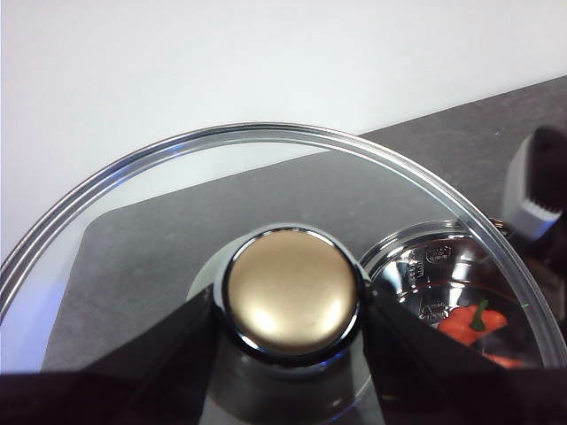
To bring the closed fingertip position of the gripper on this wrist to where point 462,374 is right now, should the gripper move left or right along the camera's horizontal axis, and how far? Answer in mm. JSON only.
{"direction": "right", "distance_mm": 31}

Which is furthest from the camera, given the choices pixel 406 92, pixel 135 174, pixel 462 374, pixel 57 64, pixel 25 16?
pixel 406 92

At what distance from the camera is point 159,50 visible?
0.677 meters

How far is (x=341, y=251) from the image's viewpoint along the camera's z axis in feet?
0.380

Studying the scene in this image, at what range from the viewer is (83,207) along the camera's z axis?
7.09 inches

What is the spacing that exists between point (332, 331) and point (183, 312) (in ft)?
0.131

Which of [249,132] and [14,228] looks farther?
[14,228]

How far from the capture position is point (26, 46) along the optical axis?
0.633m

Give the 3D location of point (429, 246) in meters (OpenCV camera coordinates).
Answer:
(0.153, 0.037, 0.443)

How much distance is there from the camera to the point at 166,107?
735mm

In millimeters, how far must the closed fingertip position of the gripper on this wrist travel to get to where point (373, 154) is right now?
97

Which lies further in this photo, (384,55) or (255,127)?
(384,55)

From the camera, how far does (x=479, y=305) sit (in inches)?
15.78

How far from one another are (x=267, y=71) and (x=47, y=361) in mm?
588

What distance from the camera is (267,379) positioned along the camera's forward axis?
0.108 meters

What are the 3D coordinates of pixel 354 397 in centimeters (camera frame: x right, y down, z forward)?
(1.9, 5.4, 11.9)

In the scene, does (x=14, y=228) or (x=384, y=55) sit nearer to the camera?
(x=384, y=55)

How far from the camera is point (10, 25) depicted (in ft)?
2.003

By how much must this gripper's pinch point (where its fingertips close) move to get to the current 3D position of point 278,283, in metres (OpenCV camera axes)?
(-0.003, -0.008, -0.026)

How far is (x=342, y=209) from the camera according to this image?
0.710 metres

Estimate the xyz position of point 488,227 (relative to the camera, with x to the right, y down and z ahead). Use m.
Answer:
(0.088, 0.007, 0.179)

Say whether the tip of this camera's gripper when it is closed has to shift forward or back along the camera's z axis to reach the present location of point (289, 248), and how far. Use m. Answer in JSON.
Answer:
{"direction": "back", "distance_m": 0.019}

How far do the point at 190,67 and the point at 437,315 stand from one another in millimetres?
563

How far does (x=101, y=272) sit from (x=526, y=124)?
838 mm

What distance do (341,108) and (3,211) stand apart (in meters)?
0.695

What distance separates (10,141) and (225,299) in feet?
2.579

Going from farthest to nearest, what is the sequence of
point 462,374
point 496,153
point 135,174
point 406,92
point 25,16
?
point 406,92, point 496,153, point 25,16, point 135,174, point 462,374
